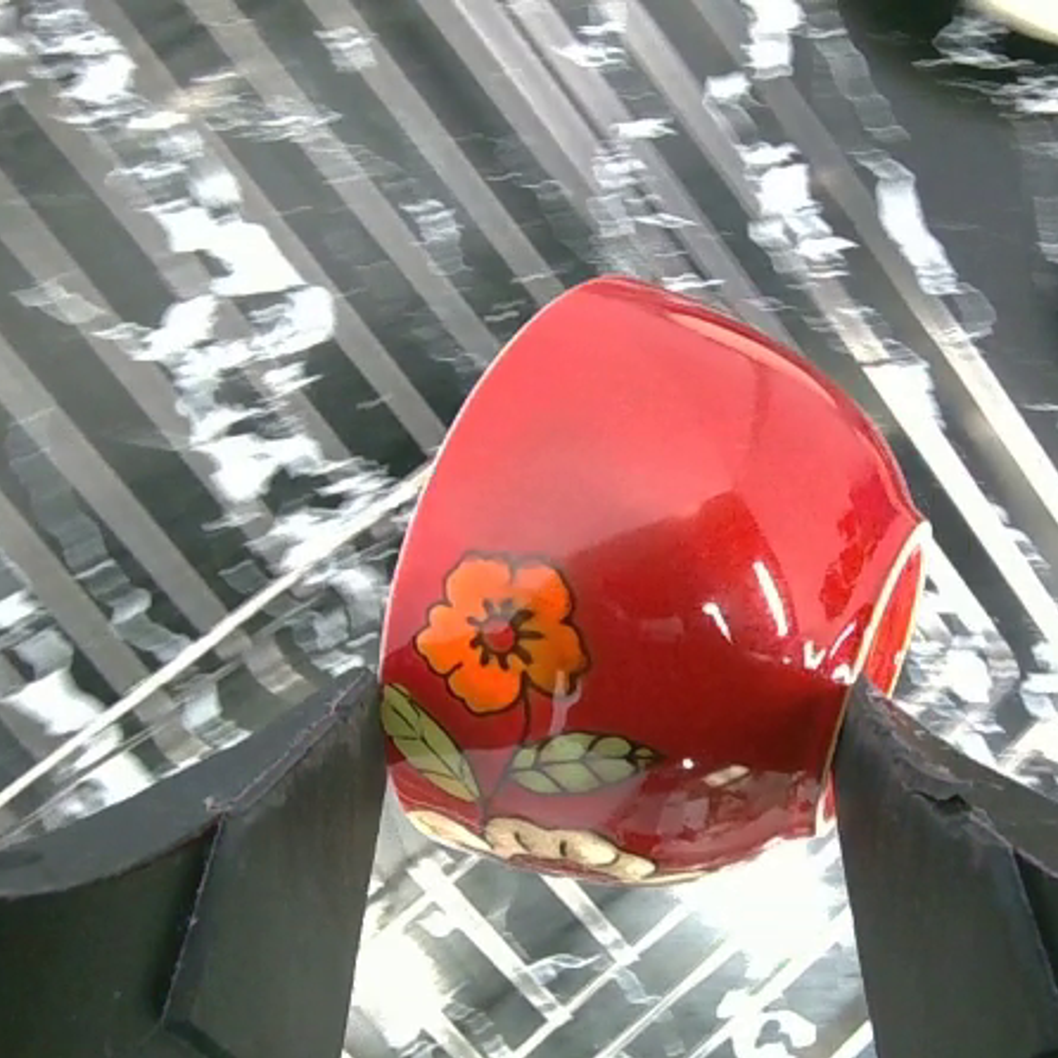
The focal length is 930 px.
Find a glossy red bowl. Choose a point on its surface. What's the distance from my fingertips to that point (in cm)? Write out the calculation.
Where the fingertips would meet: pixel (617, 698), depth ≈ 14.9 cm
Glossy red bowl: pixel (665, 544), depth ≈ 12.8 cm
Ahead = object depth − fingertip depth = 12.8 − 14.9 = -2.1 cm
Right of the fingertips ≈ 0.7 cm
Down from the fingertips ≈ -2.4 cm
Distance = √(ahead² + right² + down²) = √((-2.1)² + 0.7² + (-2.4)²) = 3.3 cm
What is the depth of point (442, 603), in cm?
13.1
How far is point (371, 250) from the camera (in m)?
0.323
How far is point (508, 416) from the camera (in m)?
0.134
